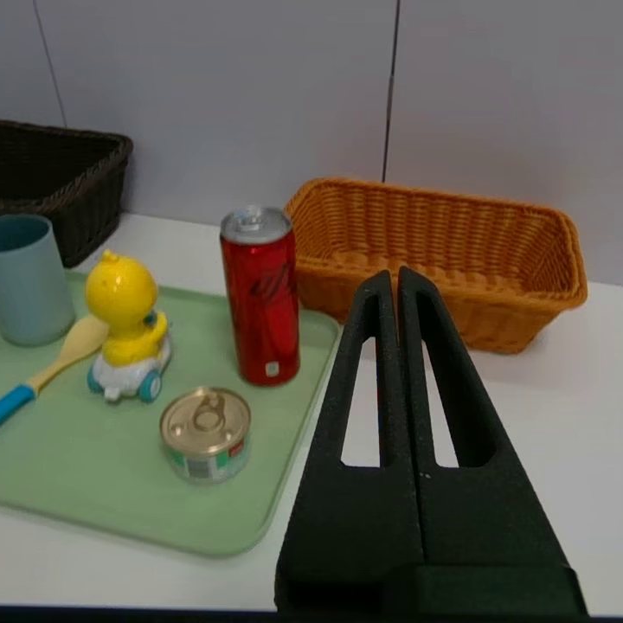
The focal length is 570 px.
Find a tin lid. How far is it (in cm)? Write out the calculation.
Location: (204, 418)
Edges: (161, 421), (250, 421)
Size in the image = 250 - 161 = 89 px
Real size ≈ 6.3 cm
Distance from the camera = focal length * real size / size in the image = 570 * 6.3 / 89 = 40.3 cm
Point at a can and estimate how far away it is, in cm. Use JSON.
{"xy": [258, 239], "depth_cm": 39.1}
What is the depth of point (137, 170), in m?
0.699
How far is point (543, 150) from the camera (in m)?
0.572
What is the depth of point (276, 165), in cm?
65.0
